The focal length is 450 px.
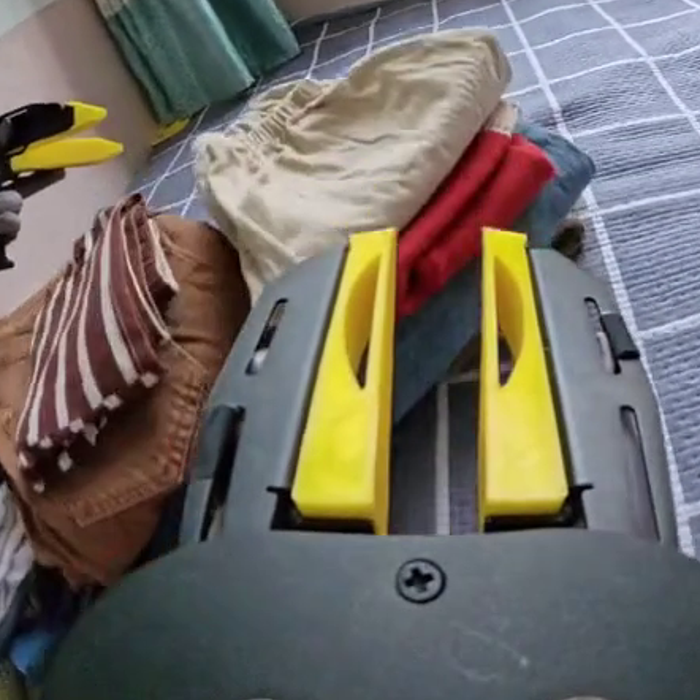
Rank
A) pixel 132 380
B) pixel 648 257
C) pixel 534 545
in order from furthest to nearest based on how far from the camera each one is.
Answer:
pixel 648 257 > pixel 132 380 > pixel 534 545

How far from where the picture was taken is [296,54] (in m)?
1.126

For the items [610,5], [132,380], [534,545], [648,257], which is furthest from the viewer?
[610,5]

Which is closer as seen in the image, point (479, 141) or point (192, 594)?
point (192, 594)

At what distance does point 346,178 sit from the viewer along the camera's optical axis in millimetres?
325

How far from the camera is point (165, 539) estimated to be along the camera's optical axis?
34.8 cm

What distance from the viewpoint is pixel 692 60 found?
45.2cm

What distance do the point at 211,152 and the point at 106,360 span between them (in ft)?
0.727

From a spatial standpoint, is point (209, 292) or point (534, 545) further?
point (209, 292)

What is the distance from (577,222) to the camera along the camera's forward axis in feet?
1.333

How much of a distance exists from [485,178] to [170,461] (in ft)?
1.022

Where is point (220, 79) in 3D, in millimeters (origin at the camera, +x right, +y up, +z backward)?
(-410, 741, -1122)

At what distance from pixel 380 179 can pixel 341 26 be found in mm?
1172

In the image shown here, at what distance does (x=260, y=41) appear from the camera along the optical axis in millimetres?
1094

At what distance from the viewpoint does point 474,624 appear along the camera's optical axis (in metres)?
0.048

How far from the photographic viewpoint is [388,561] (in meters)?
0.055

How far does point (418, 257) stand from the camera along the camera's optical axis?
11.66 inches

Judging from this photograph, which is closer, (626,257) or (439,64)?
(439,64)

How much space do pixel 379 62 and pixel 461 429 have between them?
0.349 metres

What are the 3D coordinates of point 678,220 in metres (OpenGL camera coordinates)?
(0.346, 0.125, -0.371)

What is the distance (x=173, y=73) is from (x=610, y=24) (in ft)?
3.984

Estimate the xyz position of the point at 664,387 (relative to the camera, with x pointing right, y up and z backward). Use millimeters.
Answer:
(260, -44, -317)

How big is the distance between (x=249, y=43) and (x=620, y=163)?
44.72 inches
